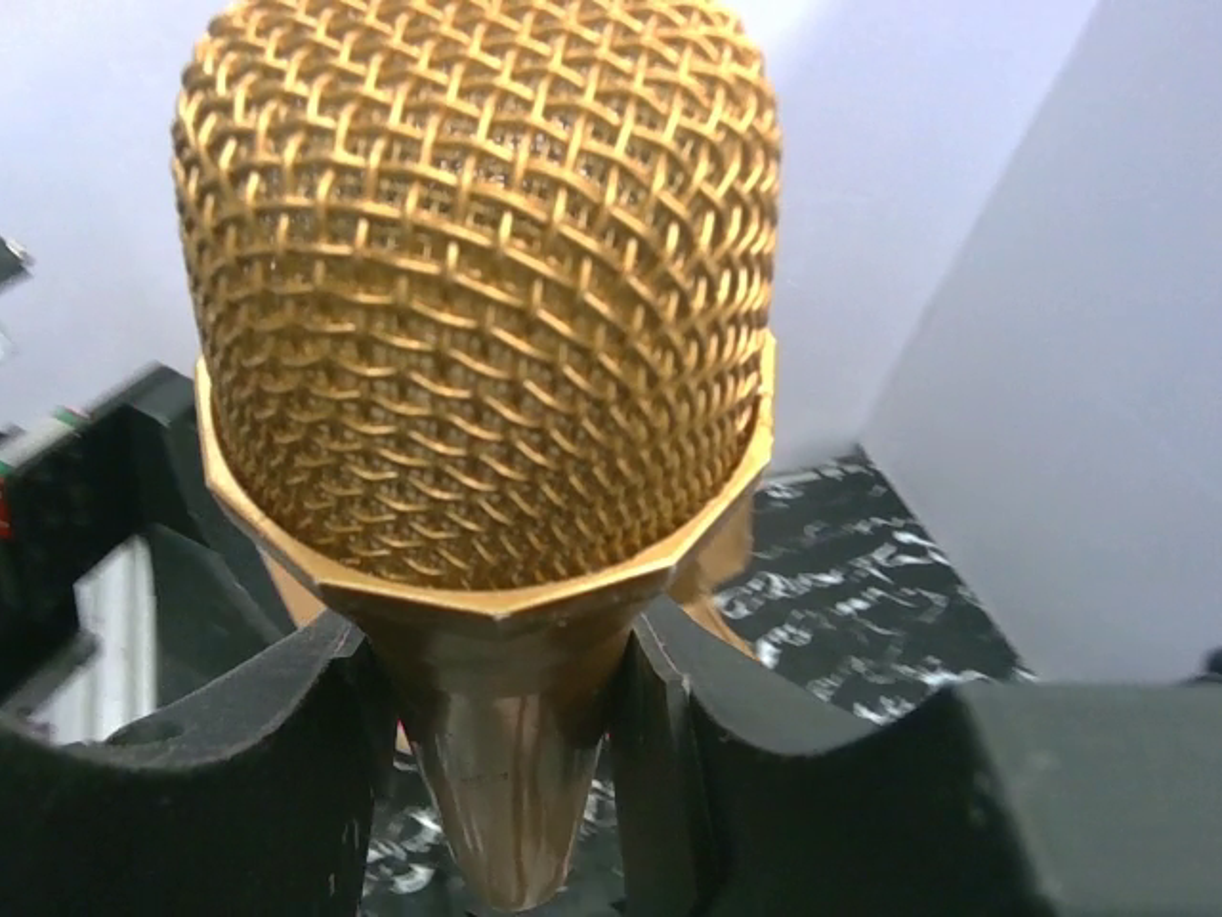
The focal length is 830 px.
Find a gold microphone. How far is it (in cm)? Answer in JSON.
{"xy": [478, 170], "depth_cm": 5.7}
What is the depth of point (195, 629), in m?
0.251
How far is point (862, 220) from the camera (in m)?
0.688
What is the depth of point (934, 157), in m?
0.658
